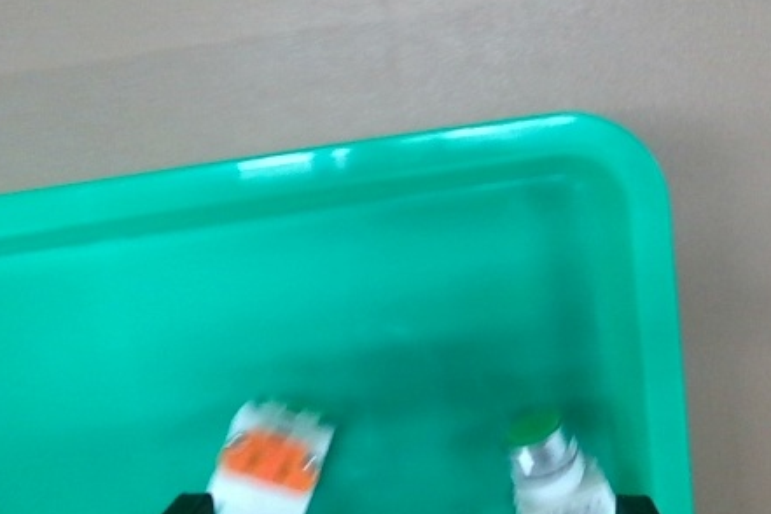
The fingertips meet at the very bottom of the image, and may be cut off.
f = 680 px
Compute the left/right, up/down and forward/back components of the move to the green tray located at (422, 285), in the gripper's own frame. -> 0.5 centimeters left / 4.0 centimeters up / 10.9 centimeters forward
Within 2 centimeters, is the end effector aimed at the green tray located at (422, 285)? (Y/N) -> N
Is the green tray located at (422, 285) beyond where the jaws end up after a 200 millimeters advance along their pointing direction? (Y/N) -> N
